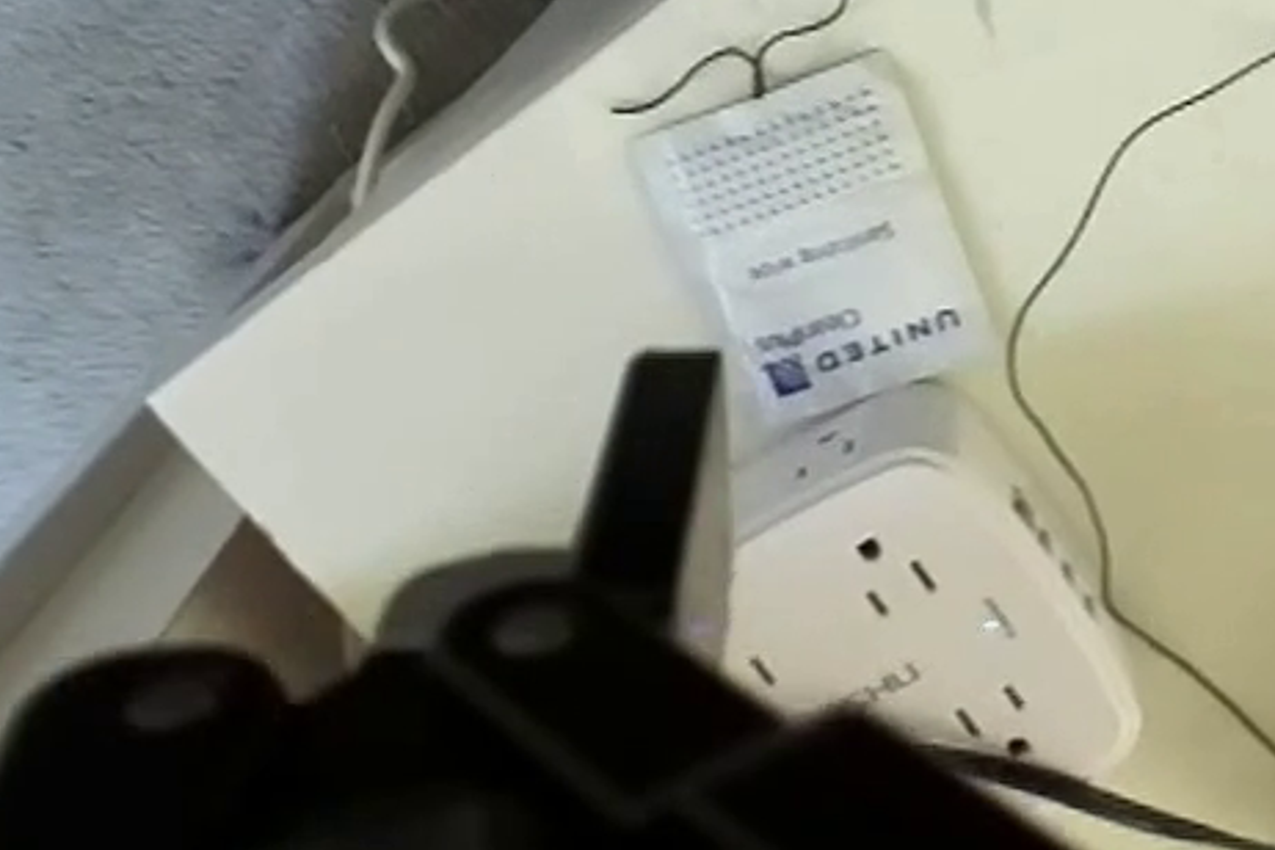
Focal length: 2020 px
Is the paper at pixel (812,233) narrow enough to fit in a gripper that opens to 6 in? Yes.
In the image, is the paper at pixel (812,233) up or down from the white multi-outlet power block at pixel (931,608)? up
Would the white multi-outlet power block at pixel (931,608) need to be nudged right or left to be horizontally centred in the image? left
